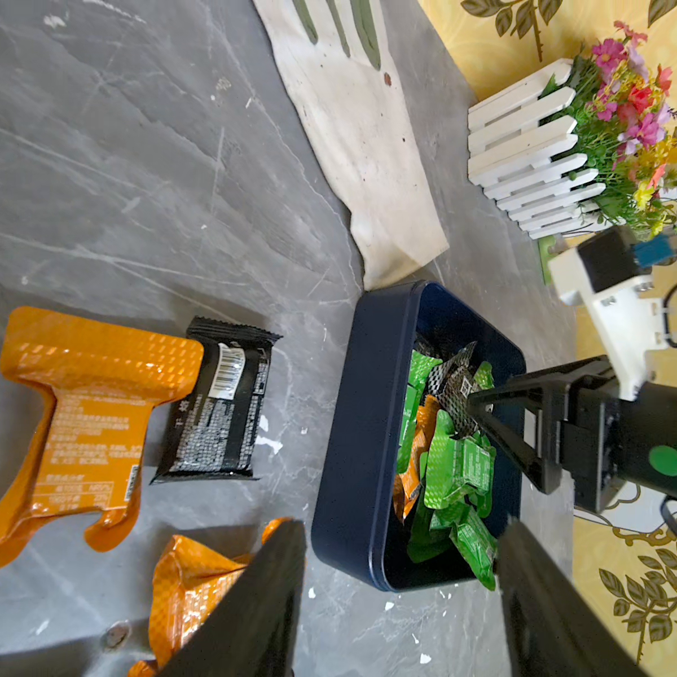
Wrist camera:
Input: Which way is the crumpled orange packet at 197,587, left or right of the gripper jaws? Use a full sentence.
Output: To center on the crumpled orange packet at 197,587, the arm must translate left.
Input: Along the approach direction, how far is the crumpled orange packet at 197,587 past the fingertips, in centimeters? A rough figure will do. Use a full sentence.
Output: Only counting the approach direction, the crumpled orange packet at 197,587 is forward of the fingertip plane by 4 cm.
